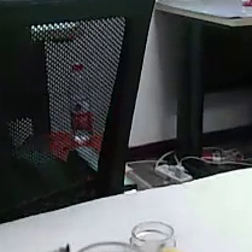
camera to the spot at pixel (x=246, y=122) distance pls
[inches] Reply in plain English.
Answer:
From the lens, the spot at pixel (x=246, y=122) is about 109.2 in away.
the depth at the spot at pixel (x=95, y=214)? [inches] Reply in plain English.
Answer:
The spot at pixel (x=95, y=214) is at a depth of 20.4 in.
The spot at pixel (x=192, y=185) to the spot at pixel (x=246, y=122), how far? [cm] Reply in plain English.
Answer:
Straight-line distance, the spot at pixel (x=192, y=185) to the spot at pixel (x=246, y=122): 227.8 cm.
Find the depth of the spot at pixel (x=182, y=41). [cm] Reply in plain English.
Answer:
The camera is separated from the spot at pixel (x=182, y=41) by 253.8 cm.
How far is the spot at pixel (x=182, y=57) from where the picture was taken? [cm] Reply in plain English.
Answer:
Seen from the camera, the spot at pixel (x=182, y=57) lies at a depth of 254.9 cm.
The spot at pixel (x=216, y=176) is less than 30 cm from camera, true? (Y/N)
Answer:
N
